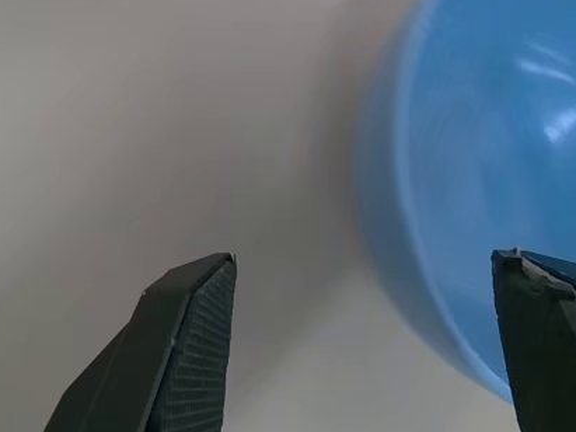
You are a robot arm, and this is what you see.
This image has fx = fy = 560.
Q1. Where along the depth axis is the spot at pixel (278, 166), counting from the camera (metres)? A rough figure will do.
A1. Roughly 0.17m from the viewpoint.

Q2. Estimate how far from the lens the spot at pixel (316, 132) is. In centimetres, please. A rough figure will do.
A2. The spot at pixel (316, 132) sits about 17cm away.

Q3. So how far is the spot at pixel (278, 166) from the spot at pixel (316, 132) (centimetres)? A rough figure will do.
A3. roughly 2cm

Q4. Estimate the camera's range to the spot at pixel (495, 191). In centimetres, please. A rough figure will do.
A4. About 20cm from the camera.

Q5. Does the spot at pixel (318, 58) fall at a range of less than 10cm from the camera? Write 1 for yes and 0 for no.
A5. 0

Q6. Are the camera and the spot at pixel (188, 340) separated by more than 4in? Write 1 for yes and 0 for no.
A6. 0

